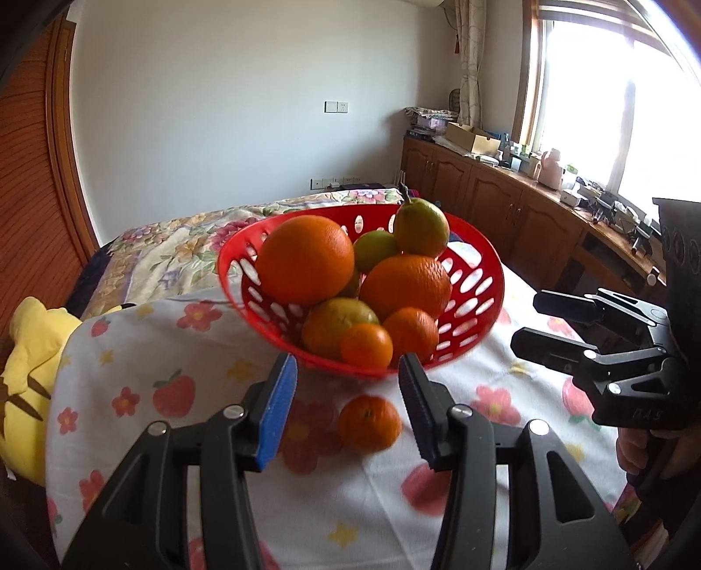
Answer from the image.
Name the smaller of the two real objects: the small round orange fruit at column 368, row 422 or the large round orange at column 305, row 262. The small round orange fruit.
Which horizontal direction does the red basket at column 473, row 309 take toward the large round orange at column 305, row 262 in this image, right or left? Left.
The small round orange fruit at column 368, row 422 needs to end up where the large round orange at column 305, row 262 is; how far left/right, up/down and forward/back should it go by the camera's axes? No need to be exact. Left 5 cm / up 11 cm / forward 4 cm.
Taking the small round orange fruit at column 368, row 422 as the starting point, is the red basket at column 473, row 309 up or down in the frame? Up.
